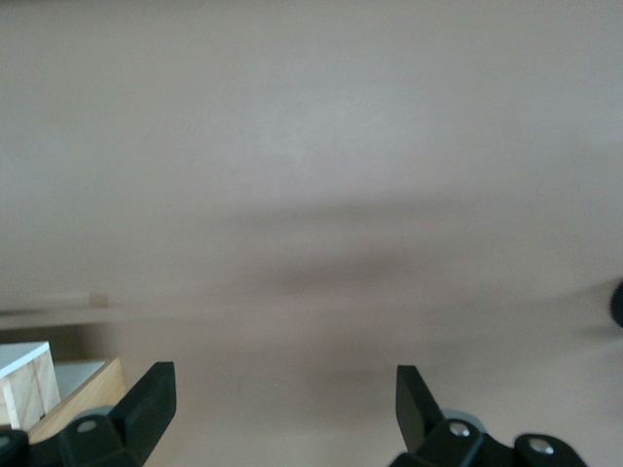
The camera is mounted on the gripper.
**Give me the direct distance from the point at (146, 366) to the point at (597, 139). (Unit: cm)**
74 centimetres

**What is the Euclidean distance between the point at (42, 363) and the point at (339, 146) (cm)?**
47 centimetres

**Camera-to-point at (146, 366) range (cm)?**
59 centimetres

